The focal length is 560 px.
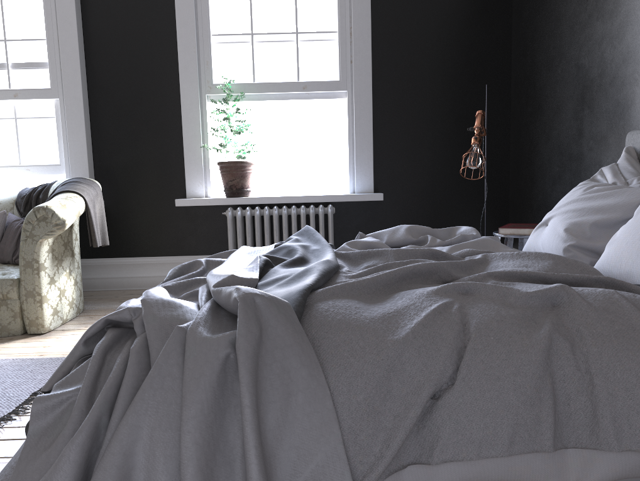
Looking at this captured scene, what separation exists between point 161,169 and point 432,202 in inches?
108

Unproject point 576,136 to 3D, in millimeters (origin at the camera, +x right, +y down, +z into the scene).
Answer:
(1929, -778, 4214)

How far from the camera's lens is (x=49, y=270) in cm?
412

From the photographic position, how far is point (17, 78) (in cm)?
539

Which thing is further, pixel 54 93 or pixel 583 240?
pixel 54 93

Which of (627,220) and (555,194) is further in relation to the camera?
(555,194)

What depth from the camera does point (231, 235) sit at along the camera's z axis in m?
5.29

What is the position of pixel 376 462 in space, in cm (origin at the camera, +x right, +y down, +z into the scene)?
(15, 58, 146)

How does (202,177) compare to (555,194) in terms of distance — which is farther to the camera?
(202,177)

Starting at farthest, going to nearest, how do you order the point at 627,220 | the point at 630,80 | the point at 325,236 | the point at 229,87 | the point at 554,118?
the point at 325,236
the point at 229,87
the point at 554,118
the point at 630,80
the point at 627,220

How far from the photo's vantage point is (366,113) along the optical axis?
5.42 m

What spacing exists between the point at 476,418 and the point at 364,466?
0.33 meters

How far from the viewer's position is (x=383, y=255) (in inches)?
99.9

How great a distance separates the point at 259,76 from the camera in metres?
5.42

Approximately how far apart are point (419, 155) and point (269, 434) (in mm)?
4532

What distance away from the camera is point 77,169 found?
5.43 metres

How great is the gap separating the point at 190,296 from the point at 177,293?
87mm

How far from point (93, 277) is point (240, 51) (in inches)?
106

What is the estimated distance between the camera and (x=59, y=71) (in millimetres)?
5359

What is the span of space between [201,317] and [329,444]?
1.64ft

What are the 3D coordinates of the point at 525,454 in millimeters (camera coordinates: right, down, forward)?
(548, 570, 1473)

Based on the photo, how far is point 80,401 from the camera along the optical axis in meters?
1.48

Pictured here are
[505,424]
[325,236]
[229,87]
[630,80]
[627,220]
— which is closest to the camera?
[505,424]
